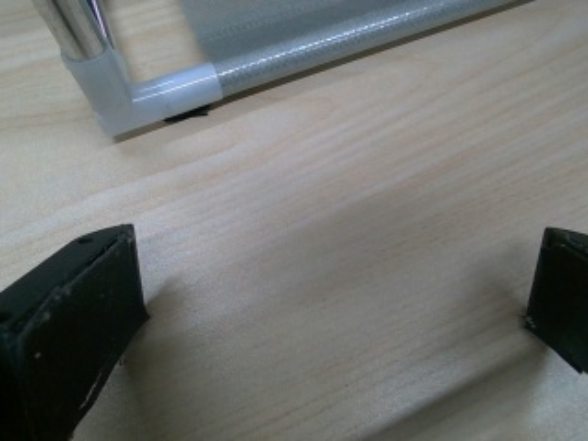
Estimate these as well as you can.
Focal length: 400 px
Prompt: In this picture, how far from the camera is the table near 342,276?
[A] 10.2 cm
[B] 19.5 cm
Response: A

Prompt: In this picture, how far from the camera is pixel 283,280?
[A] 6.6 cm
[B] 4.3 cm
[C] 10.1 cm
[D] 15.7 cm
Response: C

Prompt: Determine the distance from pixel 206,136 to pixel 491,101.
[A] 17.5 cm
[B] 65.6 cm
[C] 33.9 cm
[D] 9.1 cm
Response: D

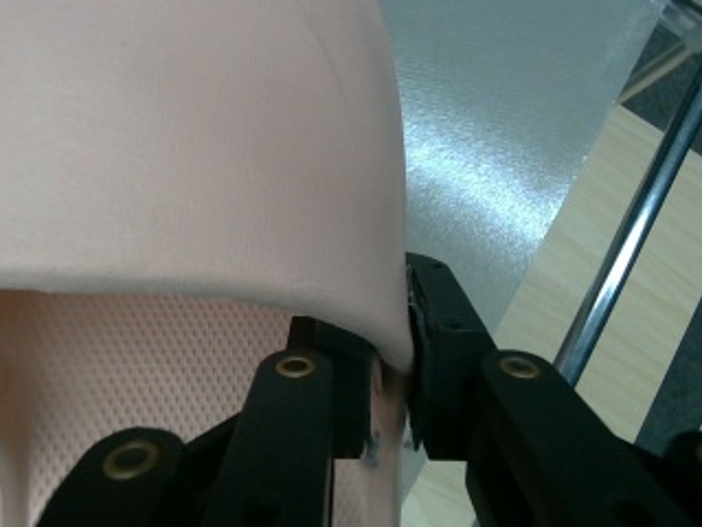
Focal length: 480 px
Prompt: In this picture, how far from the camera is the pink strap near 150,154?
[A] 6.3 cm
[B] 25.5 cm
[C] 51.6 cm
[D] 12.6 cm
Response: A

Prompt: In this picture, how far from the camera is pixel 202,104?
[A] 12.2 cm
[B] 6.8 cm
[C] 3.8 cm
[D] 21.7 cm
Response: B

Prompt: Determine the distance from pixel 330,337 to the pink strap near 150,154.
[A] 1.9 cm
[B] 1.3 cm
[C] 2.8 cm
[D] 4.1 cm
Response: D

